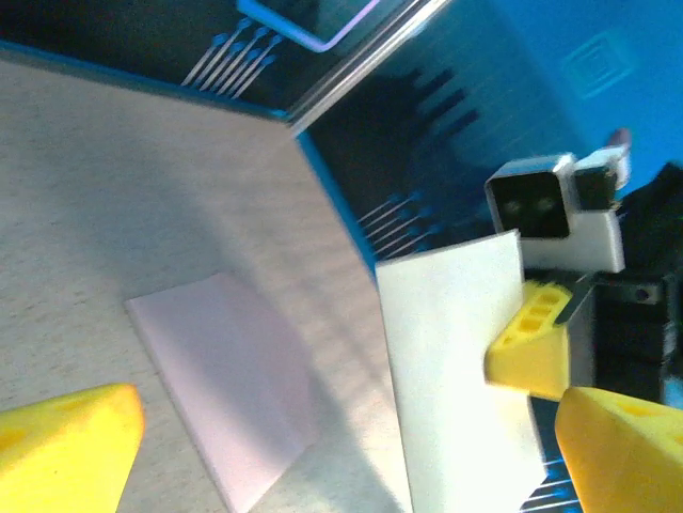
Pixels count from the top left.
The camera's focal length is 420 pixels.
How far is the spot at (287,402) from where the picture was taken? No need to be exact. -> 47 cm.
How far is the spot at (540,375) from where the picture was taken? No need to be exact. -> 18 cm.
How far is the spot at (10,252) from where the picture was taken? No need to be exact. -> 33 cm.
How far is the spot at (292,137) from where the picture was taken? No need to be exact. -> 81 cm.
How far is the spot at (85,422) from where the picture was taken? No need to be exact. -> 8 cm.
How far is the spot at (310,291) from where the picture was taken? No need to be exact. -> 61 cm.
